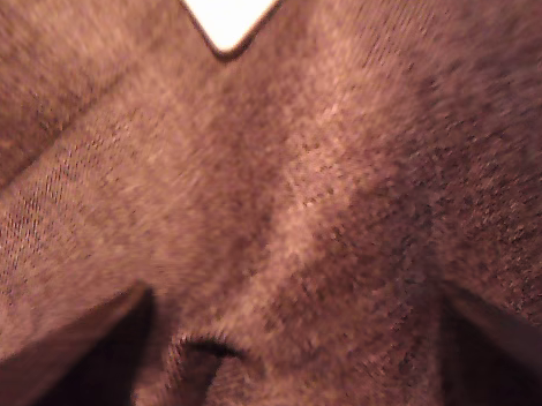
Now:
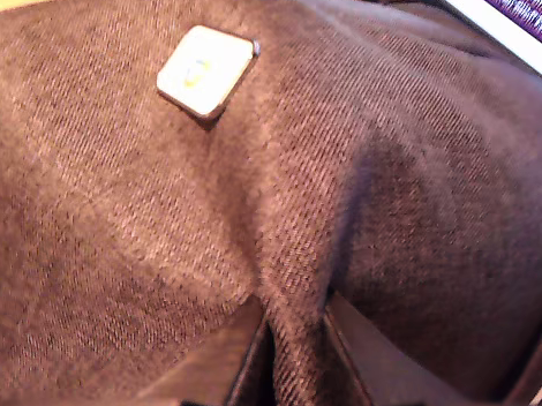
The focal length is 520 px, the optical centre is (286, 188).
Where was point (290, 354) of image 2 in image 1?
moved
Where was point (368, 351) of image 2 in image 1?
on the gripper
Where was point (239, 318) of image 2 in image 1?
on the gripper
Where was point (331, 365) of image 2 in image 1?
on the gripper
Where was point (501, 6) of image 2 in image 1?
out of view
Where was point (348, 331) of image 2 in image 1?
on the gripper
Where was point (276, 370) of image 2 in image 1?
moved
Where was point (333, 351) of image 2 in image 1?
on the gripper
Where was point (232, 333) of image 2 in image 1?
on the gripper
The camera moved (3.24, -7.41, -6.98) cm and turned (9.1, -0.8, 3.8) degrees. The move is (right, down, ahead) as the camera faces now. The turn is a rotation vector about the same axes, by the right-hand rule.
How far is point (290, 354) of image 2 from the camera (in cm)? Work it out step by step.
Same point in image 1: it moved, so can't triangulate
Depth ≈ 11.6 cm
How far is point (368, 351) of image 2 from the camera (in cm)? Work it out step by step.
Same point in image 1: it moves with the camera, so can't triangulate
Depth ≈ 9.4 cm
